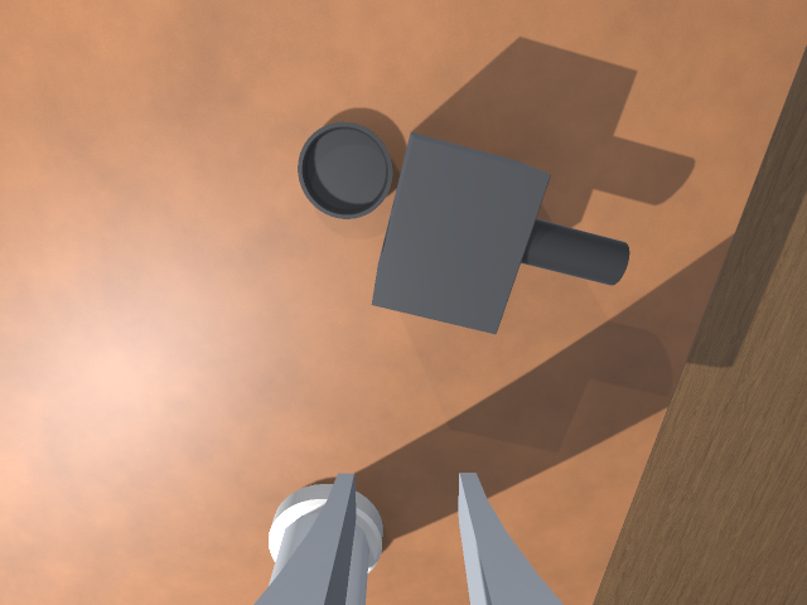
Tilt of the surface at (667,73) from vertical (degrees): 90
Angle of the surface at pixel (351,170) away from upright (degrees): 90
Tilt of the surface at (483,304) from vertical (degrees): 90
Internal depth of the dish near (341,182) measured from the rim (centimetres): 1.0
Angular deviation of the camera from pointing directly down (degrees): 20
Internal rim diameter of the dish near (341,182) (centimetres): 5.3
